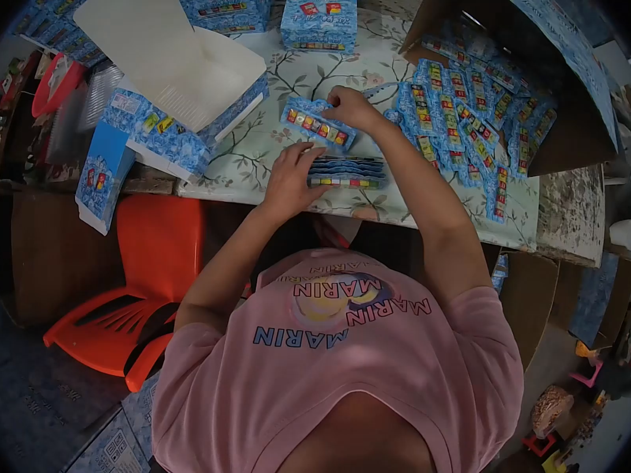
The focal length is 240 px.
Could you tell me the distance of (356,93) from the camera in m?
0.35

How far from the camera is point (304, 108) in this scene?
1.351 feet

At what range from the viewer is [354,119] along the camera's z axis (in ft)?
1.14

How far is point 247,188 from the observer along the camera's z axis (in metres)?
0.45

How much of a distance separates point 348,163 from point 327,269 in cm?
17.3

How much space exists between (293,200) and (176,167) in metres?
0.24

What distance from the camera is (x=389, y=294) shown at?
0.25 metres

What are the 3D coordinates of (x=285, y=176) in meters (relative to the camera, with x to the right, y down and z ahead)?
(-0.046, -0.092, 0.364)

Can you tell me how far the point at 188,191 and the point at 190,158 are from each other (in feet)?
0.26

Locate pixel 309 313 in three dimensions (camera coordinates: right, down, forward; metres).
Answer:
(-0.006, 0.080, 0.247)

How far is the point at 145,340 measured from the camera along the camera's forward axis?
39.4 centimetres

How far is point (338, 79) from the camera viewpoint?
1.428 feet

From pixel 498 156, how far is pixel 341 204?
41.4cm

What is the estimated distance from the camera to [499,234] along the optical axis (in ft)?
1.46

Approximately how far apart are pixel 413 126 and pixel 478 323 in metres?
0.38

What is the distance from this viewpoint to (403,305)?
233 mm

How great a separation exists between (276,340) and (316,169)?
27.3 cm

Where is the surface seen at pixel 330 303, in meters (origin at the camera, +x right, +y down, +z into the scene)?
(0.016, 0.074, 0.261)
